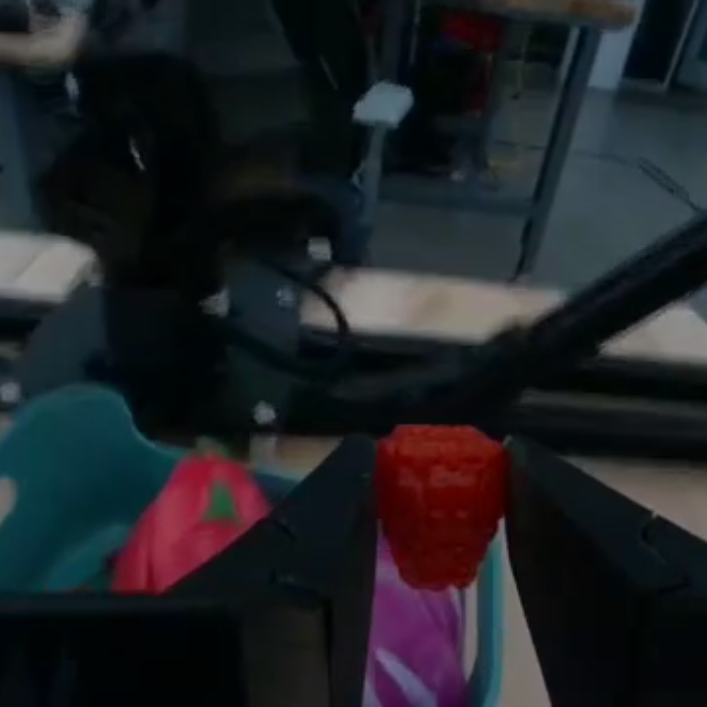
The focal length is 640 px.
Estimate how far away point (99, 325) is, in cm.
31.5
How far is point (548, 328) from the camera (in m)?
0.287
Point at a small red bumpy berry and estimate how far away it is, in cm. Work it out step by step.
Location: (438, 501)
Edges: (440, 425), (440, 588)
Size in pixels = 588 - 425 = 163 px
Physical size ≈ 2.7 cm
Distance from the camera = focal length × physical size / size in pixels = 640 × 2.7 / 163 = 10.6 cm
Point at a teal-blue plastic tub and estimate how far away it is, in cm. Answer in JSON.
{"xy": [42, 493], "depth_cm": 21.4}
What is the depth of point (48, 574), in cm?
21.4
